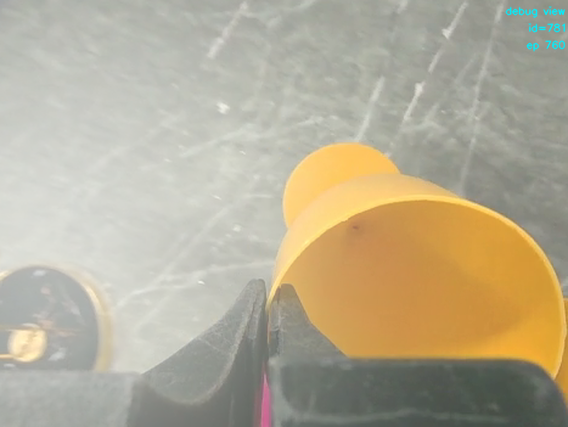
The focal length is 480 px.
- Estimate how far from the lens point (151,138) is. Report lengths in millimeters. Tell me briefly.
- Depth: 521 mm.
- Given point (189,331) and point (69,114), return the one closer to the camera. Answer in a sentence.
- That would be point (189,331).
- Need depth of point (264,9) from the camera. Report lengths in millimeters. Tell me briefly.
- About 548 mm from the camera.
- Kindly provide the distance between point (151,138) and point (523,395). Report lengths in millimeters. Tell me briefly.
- Looks like 522 mm.
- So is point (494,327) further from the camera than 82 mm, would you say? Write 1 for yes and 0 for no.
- 1
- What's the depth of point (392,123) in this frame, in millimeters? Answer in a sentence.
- Point (392,123) sits about 490 mm away.
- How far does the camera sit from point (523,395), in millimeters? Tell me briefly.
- Around 33 mm.
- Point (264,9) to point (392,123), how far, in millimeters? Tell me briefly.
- Roughly 200 mm in a straight line.
